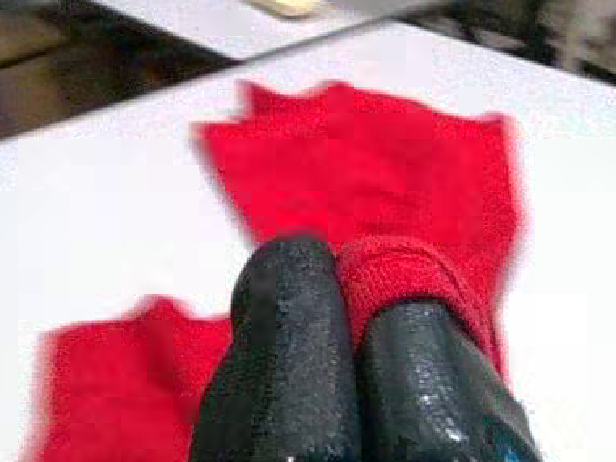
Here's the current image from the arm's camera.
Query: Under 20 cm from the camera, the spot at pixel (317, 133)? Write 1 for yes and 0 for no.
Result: 0
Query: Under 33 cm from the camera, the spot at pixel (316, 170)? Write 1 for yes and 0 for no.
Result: 0
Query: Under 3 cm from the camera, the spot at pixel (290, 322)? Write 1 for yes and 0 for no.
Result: 0
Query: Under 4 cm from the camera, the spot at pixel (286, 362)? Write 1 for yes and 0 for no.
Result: 0
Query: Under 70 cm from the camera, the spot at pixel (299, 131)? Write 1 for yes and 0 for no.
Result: 1
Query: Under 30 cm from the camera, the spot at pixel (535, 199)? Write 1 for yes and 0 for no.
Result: 0
